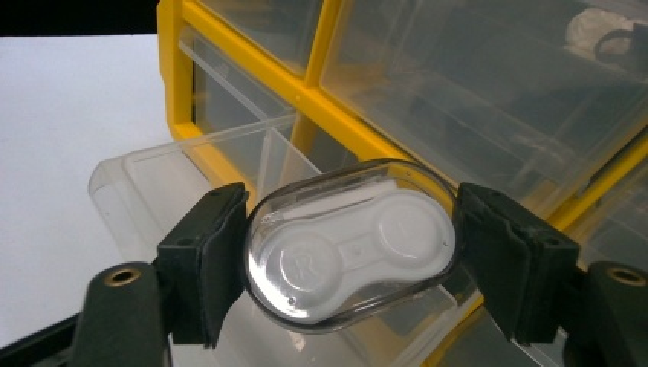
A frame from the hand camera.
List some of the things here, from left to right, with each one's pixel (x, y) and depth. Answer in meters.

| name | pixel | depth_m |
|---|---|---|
| clear plastic drawer | [226, 97] | 0.224 |
| clear plastic drawer | [285, 29] | 0.169 |
| yellow drawer organizer | [476, 90] | 0.116 |
| clear plastic drawer | [526, 101] | 0.106 |
| clear plastic drawer | [616, 230] | 0.100 |

